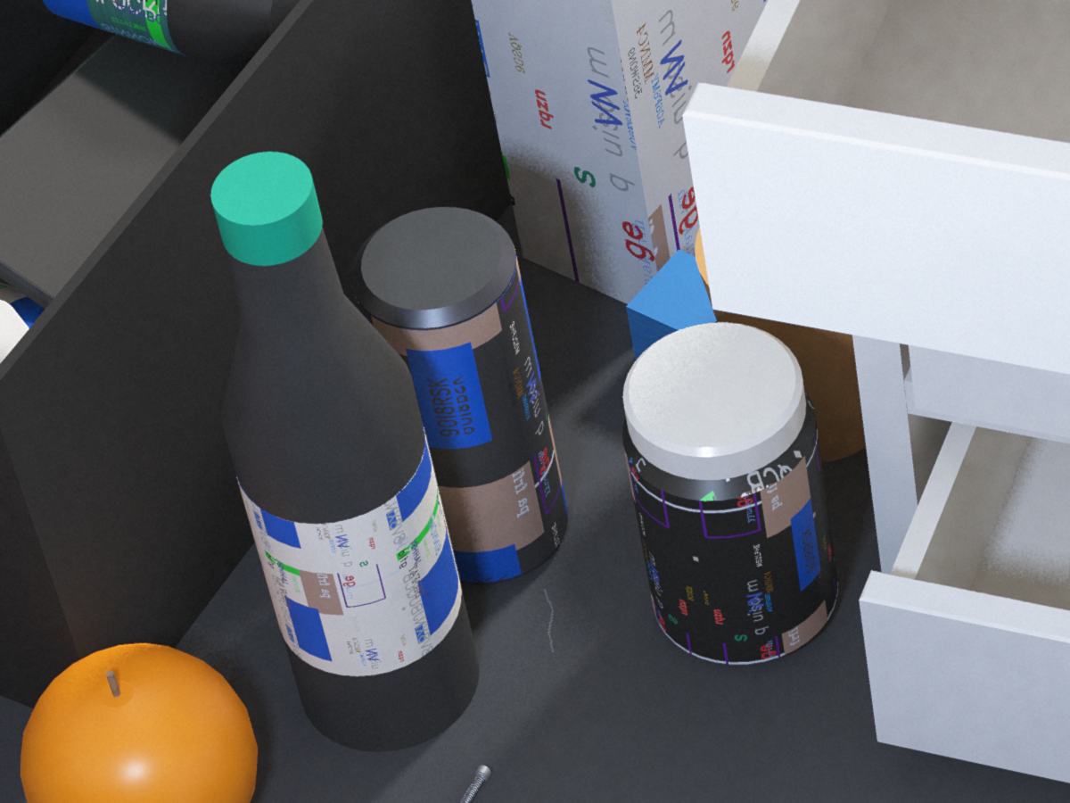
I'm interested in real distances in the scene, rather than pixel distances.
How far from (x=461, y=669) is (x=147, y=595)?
0.355 ft

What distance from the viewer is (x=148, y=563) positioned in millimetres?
1425

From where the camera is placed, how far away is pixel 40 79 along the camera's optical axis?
1.644 metres

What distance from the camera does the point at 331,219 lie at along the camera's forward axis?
4.800ft

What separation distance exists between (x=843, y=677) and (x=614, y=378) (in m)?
0.159

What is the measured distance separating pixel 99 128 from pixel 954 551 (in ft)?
1.118

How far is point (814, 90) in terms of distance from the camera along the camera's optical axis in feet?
3.750

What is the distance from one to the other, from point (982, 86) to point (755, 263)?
0.330 feet

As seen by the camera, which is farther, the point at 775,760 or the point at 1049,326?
the point at 775,760

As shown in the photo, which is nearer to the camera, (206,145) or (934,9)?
(934,9)

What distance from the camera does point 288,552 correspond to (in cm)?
134.7

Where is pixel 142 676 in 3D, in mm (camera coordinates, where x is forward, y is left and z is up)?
(1361, 123, -86)

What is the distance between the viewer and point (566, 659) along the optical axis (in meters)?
1.430

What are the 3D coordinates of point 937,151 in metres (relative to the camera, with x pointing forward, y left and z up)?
(1.055, -0.098, 0.061)

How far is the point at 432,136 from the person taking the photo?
4.949 feet

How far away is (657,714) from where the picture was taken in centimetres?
141.0

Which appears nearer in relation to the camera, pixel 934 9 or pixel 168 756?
pixel 934 9
